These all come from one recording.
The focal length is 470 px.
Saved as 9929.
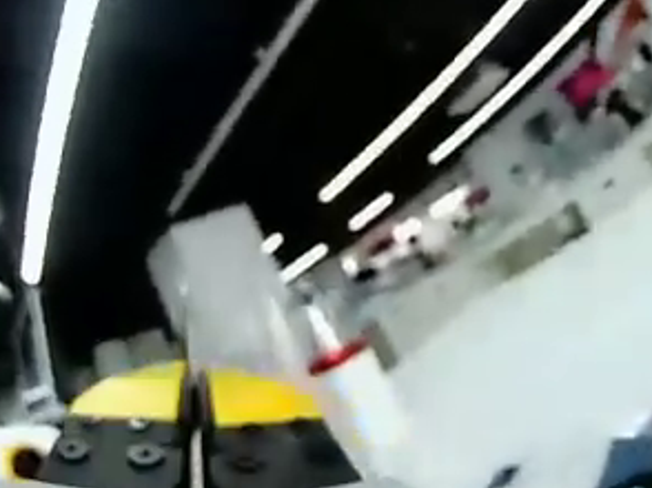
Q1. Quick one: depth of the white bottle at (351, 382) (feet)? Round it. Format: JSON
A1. {"estimate_ft": 1}

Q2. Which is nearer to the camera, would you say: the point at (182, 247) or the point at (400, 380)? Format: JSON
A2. {"estimate": "point at (400, 380)"}

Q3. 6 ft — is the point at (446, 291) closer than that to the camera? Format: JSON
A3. {"estimate": false}

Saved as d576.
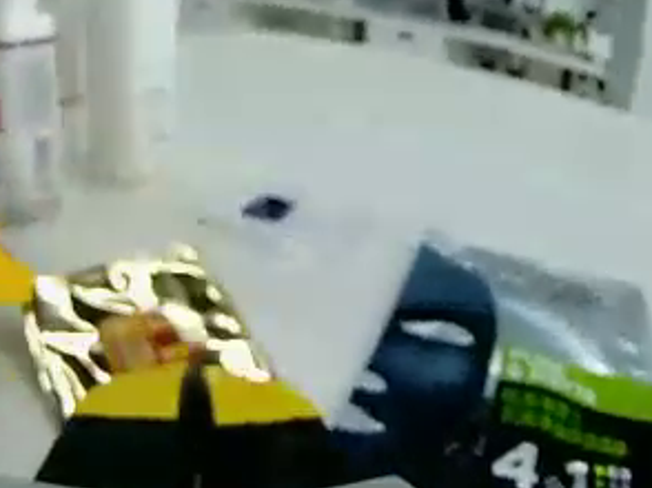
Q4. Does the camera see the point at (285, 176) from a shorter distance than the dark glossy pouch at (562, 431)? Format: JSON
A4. {"estimate": false}

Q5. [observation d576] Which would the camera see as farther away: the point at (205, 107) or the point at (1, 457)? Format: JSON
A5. {"estimate": "point at (205, 107)"}

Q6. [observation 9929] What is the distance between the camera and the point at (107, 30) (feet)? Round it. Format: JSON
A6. {"estimate_ft": 7}

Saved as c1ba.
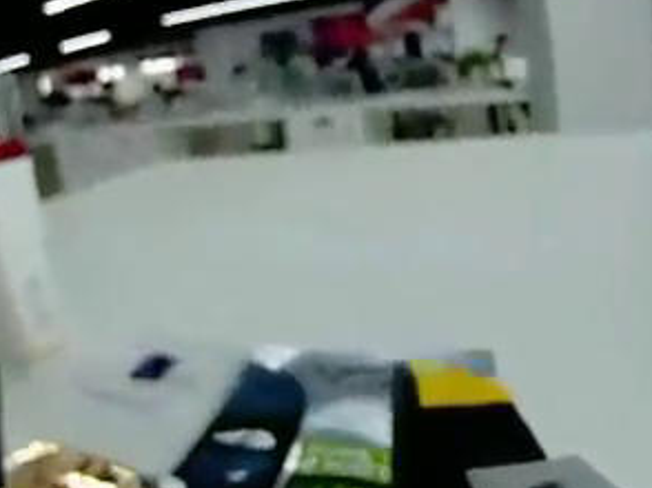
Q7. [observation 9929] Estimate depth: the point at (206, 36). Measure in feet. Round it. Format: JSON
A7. {"estimate_ft": 9}

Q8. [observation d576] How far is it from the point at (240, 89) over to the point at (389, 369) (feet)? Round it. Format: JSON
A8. {"estimate_ft": 1}

